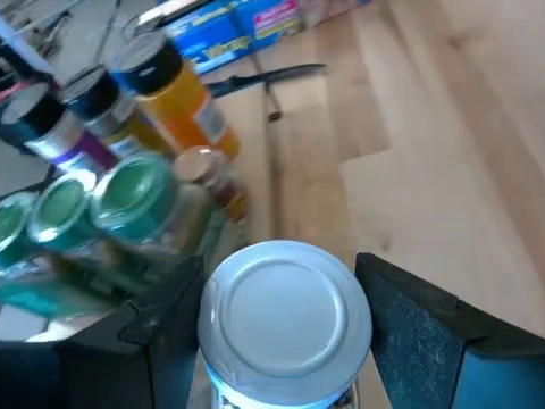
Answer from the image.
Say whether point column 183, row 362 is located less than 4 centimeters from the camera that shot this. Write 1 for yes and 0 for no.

0

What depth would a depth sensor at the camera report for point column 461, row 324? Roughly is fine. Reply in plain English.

7 centimeters, roughly.

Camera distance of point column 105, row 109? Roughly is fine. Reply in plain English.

27 centimeters, roughly.

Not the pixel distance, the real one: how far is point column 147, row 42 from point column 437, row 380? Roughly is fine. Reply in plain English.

Approximately 26 centimeters.

